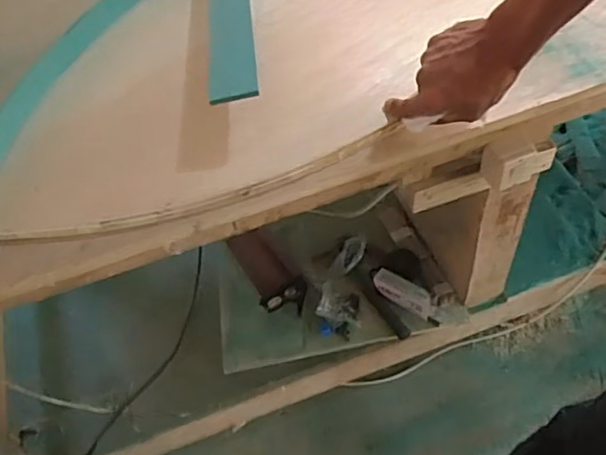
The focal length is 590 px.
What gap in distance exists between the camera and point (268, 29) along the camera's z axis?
0.757 metres

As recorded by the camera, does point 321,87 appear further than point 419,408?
No

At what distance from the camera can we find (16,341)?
1320 mm

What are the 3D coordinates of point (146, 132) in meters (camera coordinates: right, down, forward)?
(-0.176, -0.107, 0.670)

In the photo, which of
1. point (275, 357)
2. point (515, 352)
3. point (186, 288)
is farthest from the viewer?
point (186, 288)

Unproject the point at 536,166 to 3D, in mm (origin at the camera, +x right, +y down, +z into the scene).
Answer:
(335, -87, 836)

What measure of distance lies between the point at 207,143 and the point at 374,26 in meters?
0.276

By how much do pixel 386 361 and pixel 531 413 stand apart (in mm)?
330

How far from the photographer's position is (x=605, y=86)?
0.660m

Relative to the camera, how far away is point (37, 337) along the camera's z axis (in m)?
1.343

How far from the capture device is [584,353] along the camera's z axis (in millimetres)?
1283

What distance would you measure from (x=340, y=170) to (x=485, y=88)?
0.172m

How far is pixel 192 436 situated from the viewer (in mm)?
1151

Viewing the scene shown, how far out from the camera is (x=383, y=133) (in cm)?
63.7

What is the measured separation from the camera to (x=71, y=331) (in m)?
1.381

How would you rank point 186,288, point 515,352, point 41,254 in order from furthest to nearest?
1. point 186,288
2. point 515,352
3. point 41,254

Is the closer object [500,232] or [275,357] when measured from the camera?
[500,232]

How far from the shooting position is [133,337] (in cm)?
144.3

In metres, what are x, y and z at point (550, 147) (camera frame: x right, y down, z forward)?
(0.349, -0.113, 0.822)

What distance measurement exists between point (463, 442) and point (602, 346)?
15.26 inches

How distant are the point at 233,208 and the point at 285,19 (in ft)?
0.988

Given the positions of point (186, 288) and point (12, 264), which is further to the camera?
point (186, 288)

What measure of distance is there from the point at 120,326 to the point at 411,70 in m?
1.022
